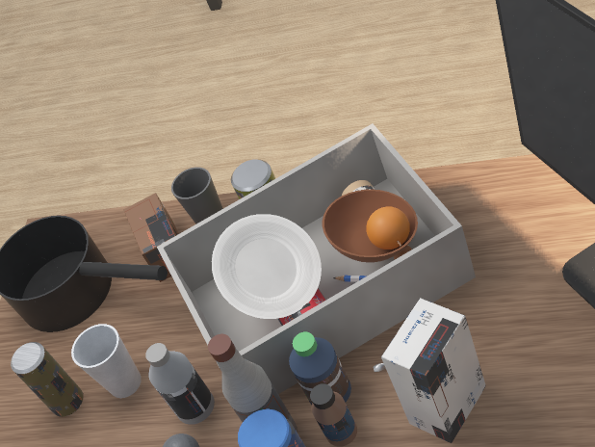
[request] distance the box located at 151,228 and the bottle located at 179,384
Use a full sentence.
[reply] Measured in 3D, the distance from the box located at 151,228 to the bottle located at 179,384 is 33cm.
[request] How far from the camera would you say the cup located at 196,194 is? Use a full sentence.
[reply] From where the picture was taken, the cup located at 196,194 is about 166cm away.
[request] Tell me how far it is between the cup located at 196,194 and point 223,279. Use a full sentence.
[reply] Between the cup located at 196,194 and point 223,279, the distance is 28cm.
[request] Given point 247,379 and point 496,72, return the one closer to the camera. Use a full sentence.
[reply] Looking at point 247,379 and point 496,72, what sits nearer the lens is point 247,379.
